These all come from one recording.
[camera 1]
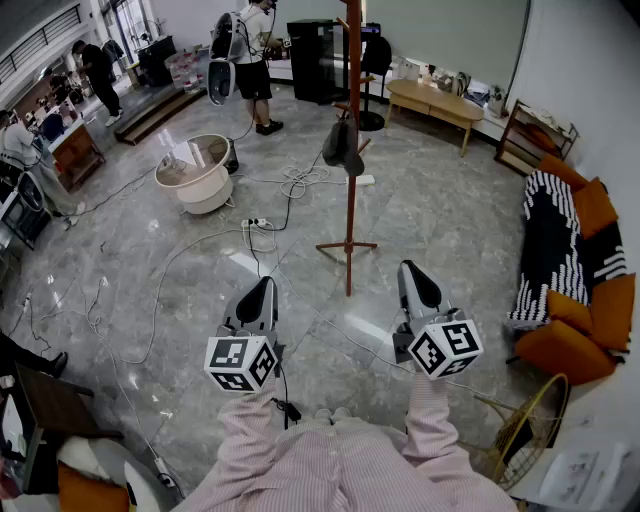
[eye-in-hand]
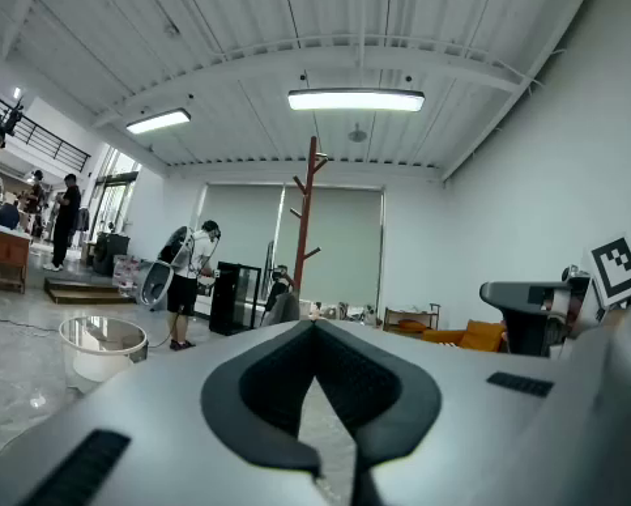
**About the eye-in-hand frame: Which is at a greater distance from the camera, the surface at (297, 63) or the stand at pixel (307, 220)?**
the surface at (297, 63)

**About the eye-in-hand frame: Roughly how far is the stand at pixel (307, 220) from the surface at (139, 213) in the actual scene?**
~485cm

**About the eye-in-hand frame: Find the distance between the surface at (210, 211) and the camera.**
~351cm

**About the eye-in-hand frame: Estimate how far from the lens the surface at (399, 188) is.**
~292cm

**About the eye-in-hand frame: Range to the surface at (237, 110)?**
~195cm

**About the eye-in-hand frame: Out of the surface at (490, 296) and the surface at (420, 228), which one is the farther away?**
the surface at (420, 228)

